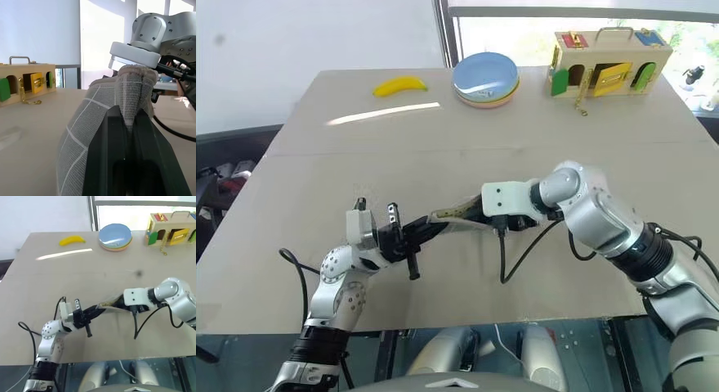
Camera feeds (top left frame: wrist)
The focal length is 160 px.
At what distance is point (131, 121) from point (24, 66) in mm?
603

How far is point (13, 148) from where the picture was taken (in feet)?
0.915

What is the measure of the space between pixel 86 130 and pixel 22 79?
1.798 feet

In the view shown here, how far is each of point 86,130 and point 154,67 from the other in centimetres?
11.1

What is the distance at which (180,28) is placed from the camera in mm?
226

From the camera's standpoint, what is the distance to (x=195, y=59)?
264 mm

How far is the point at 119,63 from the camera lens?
0.183 m

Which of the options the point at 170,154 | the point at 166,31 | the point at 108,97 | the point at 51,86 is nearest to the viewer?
the point at 170,154

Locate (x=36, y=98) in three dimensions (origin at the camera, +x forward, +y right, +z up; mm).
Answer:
(644, -238, -1)

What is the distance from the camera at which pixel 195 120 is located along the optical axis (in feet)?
1.324

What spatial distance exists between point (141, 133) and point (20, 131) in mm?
337

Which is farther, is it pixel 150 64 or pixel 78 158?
pixel 150 64

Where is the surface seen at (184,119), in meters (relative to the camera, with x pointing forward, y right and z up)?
(0.411, 0.227, -0.057)

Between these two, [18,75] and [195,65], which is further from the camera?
[18,75]

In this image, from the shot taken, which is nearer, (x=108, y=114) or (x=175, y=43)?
(x=108, y=114)

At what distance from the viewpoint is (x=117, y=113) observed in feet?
0.256

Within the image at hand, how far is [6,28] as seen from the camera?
914 millimetres

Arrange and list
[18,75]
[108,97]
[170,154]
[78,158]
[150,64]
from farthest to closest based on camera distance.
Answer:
[18,75] → [150,64] → [108,97] → [78,158] → [170,154]

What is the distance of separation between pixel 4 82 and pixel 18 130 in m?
0.238

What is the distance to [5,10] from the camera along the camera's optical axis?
905 millimetres

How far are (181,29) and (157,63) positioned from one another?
0.303 feet

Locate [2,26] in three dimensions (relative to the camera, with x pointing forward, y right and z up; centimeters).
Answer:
(89.8, -51.7, 38.9)

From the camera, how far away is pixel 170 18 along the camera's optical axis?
0.771 ft
